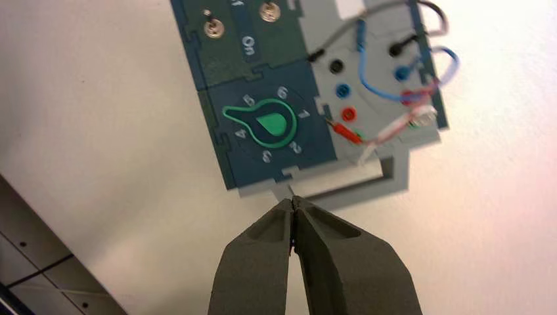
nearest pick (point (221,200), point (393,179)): point (393,179)
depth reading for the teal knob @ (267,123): 9 inches
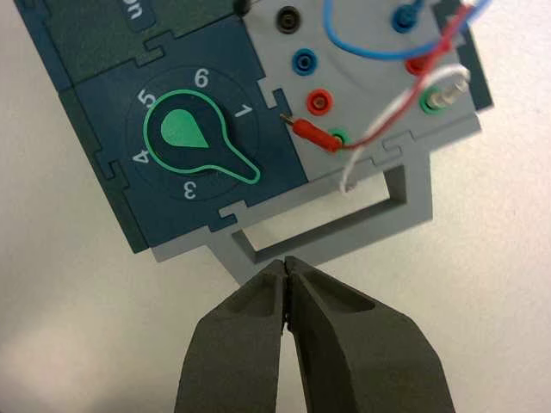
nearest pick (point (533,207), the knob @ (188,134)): the knob @ (188,134)
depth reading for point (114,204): 8 inches
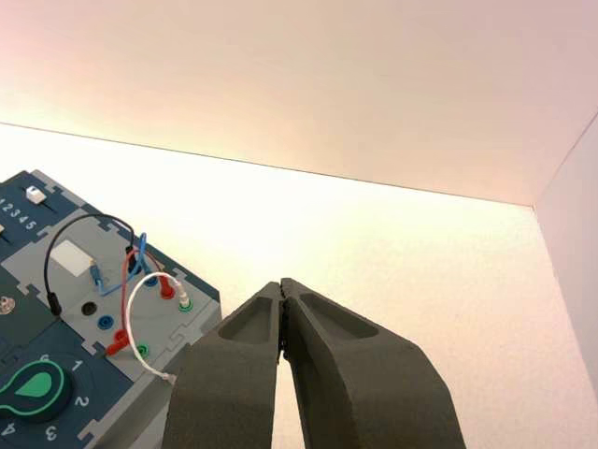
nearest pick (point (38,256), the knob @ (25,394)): the knob @ (25,394)
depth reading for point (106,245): 16 inches
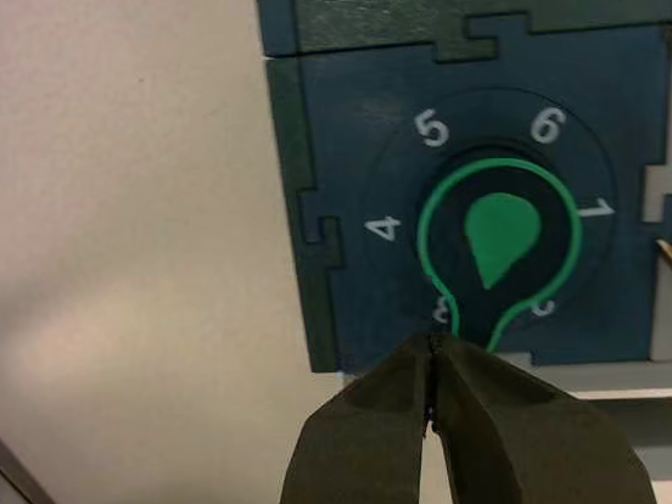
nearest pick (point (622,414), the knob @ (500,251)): the knob @ (500,251)
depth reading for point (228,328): 11 inches
